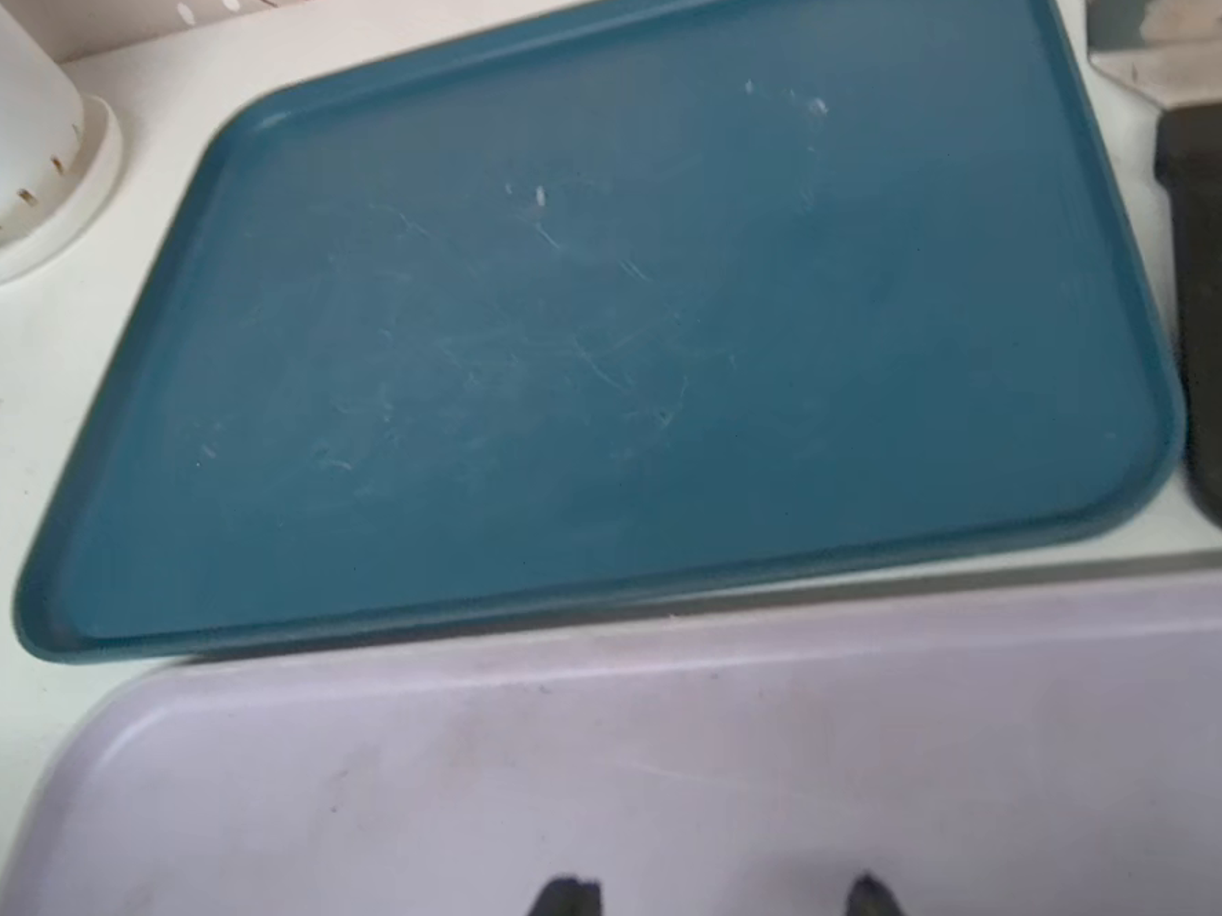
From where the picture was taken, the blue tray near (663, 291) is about 32.2 centimetres away.
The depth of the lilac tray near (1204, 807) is 20.1 centimetres.
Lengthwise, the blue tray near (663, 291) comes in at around 38.3 centimetres.
